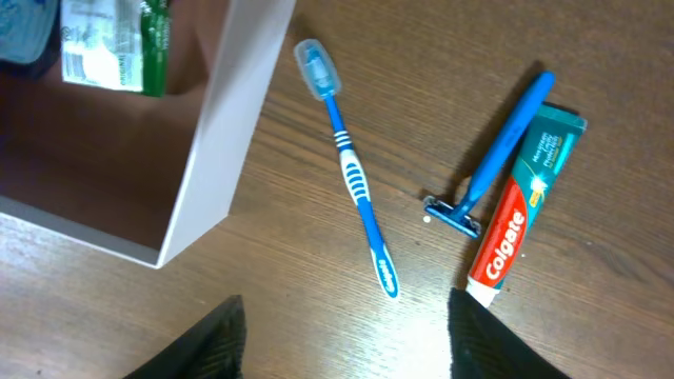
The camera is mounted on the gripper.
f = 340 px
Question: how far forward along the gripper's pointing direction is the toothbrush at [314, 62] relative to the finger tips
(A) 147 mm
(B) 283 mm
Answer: A

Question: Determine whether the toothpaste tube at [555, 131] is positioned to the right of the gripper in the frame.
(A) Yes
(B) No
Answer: A

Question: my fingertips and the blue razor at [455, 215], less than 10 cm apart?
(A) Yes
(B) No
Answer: B

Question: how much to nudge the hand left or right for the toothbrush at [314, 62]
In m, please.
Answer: Left: 0.013 m

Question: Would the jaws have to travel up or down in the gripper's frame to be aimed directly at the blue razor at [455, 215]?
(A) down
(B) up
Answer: A

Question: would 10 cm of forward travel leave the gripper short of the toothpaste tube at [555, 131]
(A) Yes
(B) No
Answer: A

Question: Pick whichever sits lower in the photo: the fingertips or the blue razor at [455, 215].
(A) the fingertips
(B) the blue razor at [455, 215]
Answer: A

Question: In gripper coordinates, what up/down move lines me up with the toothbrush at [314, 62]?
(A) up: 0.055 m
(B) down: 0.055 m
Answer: A

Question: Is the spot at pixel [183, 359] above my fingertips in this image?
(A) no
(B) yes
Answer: A

